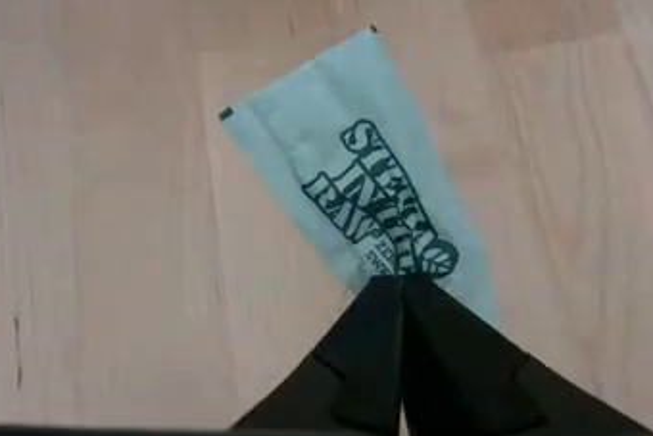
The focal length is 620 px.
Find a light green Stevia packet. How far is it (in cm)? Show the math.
Position in the image: (344, 171)
Edge pixels: (312, 242), (445, 168)
Size in pixels = sqrt((445 - 312)**2 + (242 - 168)**2) = 152 px
Physical size ~ 2.6 cm
Distance from the camera = focal length * physical size / size in pixels = 620 * 2.6 / 152 = 10.6 cm
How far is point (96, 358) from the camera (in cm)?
18.2
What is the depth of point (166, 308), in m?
0.185
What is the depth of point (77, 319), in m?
0.186
